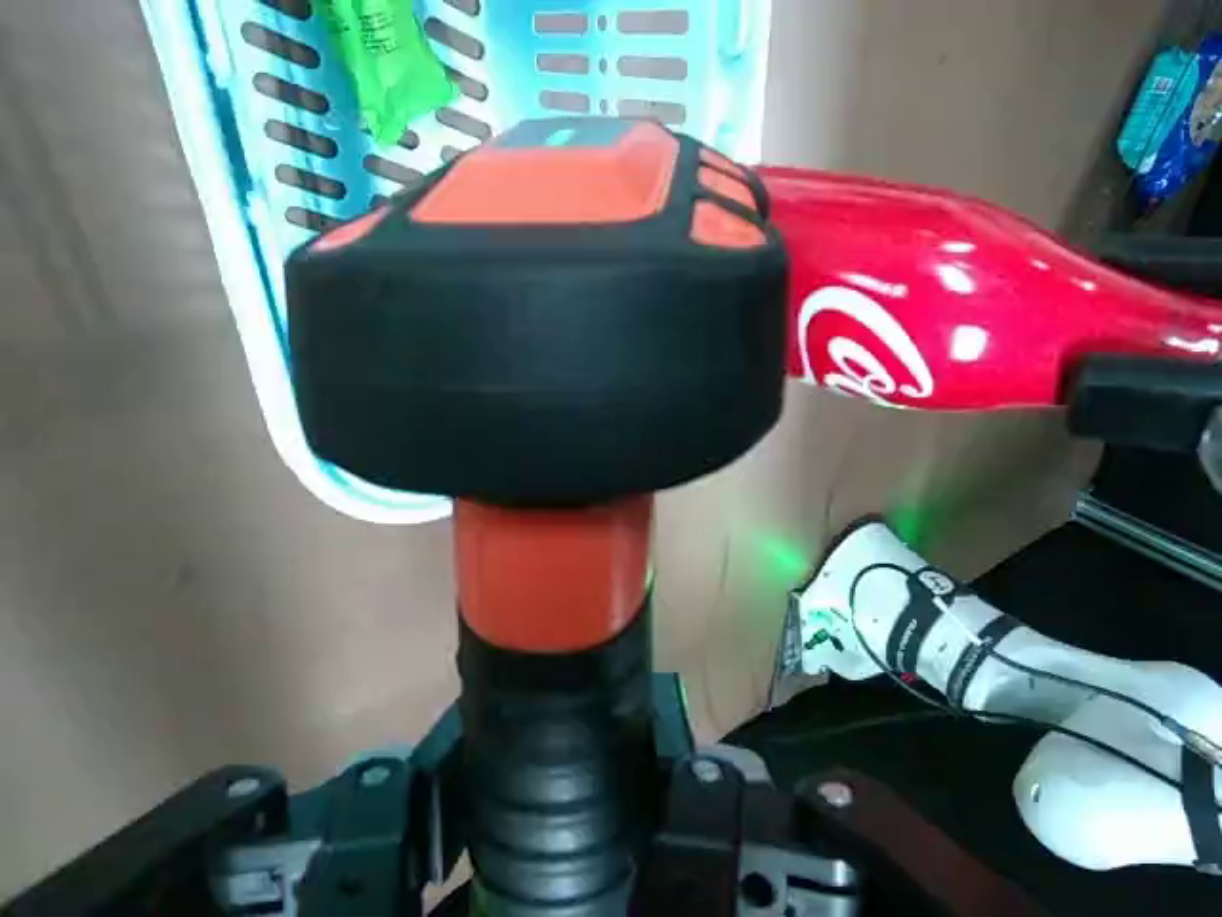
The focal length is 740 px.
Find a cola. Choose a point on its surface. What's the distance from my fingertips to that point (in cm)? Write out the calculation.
Where the fingertips would meet: at (575, 709), depth ~ 15.6 cm
Cola: at (934, 323), depth ~ 13.2 cm
Forward = object depth - fingertip depth = 13.2 - 15.6 = -2.4 cm
Right of the fingertips ~ 6.6 cm
Down from the fingertips ~ -7.7 cm
Straight-line distance = sqrt(forward**2 + right**2 + down**2) = sqrt((-2.4)**2 + 6.6**2 + (-7.7)**2) = 10.4 cm
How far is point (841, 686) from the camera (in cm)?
103.7
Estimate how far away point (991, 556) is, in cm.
119.6
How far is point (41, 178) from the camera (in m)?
0.34
